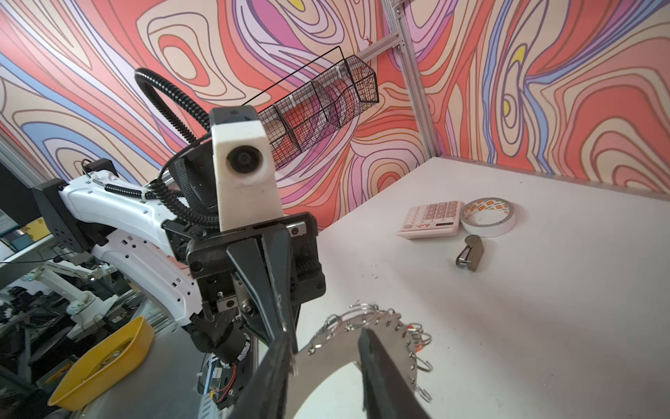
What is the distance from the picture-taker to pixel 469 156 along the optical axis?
714mm

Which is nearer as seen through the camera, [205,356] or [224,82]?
[205,356]

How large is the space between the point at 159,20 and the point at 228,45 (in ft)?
0.51

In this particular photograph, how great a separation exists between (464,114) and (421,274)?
1.550ft

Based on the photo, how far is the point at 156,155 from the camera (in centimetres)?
63.9

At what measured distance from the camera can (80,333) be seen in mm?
1001

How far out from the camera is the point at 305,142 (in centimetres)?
69.3

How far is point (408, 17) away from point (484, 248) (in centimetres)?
62.8

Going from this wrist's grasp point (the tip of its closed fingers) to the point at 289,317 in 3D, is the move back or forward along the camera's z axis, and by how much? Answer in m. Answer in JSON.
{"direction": "forward", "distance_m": 0.030}

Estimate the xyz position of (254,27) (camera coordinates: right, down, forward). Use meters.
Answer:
(-0.174, -0.443, 0.613)

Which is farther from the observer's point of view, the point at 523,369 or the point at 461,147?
the point at 461,147

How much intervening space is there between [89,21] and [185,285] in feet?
1.99

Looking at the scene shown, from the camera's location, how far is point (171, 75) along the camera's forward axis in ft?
1.96

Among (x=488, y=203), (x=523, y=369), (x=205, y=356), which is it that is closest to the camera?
(x=523, y=369)

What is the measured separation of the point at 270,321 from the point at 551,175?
26.09 inches

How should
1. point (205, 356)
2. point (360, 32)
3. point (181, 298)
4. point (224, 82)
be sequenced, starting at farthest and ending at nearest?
point (360, 32), point (224, 82), point (205, 356), point (181, 298)

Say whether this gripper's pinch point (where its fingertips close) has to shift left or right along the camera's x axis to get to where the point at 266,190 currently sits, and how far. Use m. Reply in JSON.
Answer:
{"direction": "left", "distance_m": 0.039}

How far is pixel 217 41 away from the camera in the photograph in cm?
60.2

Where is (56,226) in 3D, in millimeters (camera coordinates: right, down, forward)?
(-367, 23, 323)

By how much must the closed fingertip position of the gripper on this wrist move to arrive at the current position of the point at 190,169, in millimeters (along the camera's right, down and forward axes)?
(-119, -84, 122)

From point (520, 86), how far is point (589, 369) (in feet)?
1.61

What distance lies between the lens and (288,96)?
65.3 centimetres

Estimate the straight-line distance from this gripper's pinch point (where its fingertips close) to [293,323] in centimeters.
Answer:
3.3

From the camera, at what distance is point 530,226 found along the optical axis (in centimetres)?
42.6

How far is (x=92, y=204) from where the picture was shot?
31.8cm

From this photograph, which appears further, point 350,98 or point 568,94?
point 350,98

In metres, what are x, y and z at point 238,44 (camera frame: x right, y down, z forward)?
(-0.218, -0.402, 0.614)
